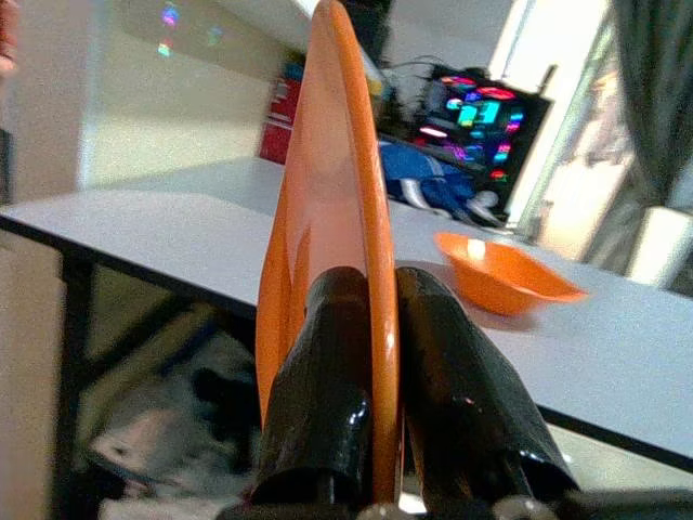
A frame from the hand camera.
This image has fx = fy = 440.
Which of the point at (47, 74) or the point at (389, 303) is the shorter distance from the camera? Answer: the point at (389, 303)
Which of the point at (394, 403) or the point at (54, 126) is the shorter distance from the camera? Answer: the point at (394, 403)
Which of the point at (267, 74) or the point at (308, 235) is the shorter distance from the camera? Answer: the point at (308, 235)
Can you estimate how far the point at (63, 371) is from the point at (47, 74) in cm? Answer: roughly 35.2 centimetres
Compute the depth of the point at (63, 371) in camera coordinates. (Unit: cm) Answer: roughly 54.3 centimetres
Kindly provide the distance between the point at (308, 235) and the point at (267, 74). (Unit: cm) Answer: roughly 95.5 centimetres
